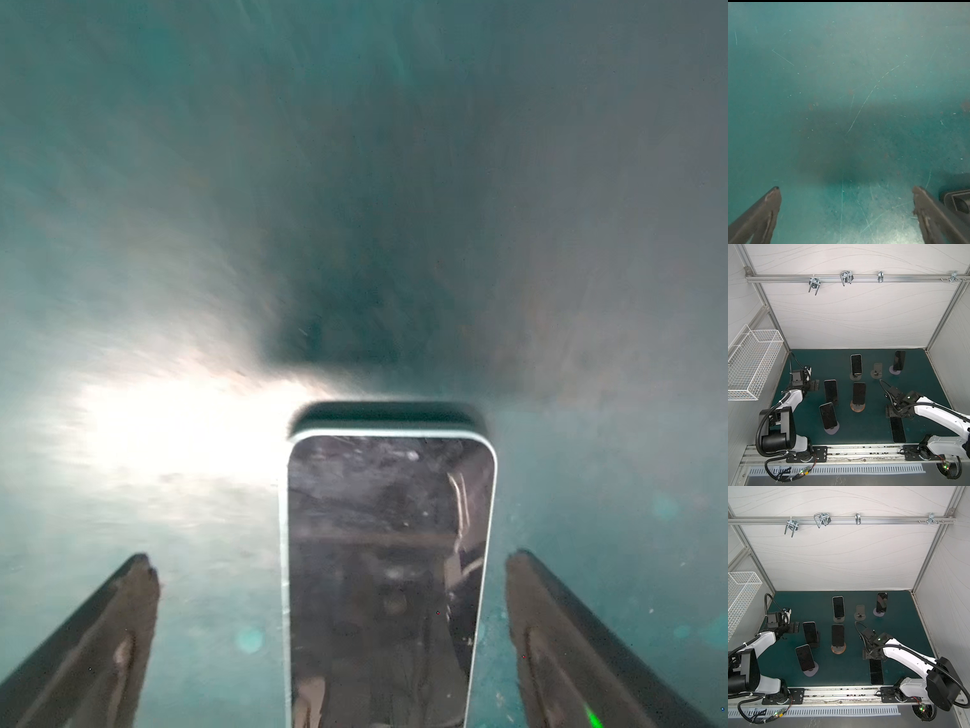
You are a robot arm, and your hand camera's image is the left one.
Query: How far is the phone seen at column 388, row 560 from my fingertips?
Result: about 6.6 cm
